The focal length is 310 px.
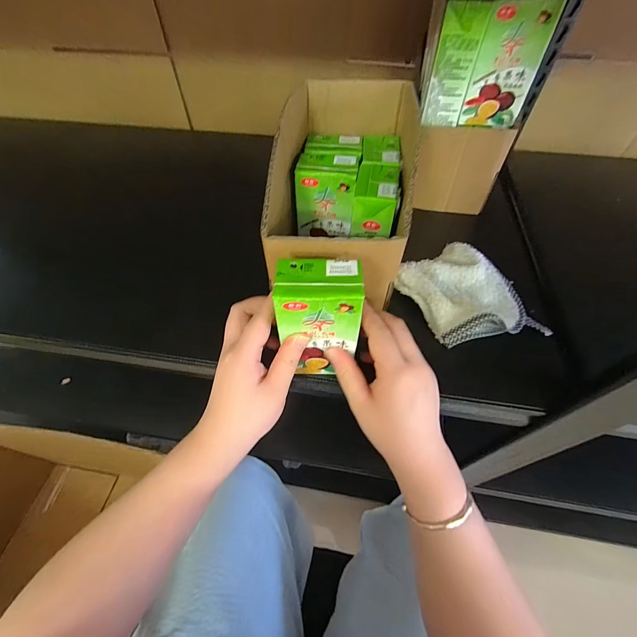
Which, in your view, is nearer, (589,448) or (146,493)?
(146,493)

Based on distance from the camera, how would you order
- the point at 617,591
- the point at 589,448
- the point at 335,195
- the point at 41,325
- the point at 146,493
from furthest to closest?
the point at 617,591 > the point at 589,448 > the point at 41,325 > the point at 335,195 > the point at 146,493

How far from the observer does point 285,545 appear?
48.0 cm

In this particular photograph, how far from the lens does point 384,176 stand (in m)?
0.306

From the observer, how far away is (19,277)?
0.532 metres

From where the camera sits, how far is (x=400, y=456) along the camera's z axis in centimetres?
24.0

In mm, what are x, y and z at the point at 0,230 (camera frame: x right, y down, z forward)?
(-502, -138, 486)

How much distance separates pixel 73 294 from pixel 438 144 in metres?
0.698

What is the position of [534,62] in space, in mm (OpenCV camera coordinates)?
(227, -268, 323)

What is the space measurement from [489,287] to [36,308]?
0.747 m

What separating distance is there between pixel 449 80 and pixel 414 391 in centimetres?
33.1

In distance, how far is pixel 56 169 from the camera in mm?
542

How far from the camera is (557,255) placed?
701mm

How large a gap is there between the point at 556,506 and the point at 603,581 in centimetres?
45.7

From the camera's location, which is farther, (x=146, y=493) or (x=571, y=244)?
(x=571, y=244)

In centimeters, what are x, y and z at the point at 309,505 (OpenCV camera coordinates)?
(-4.3, 91.6, 150.8)

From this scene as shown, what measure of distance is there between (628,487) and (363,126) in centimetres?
118.9

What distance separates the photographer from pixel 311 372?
0.286 meters

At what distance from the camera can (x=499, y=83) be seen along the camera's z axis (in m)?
0.339

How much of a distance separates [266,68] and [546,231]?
69.2 centimetres

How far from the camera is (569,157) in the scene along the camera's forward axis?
25.00 inches

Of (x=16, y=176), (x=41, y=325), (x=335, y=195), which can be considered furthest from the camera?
(x=41, y=325)
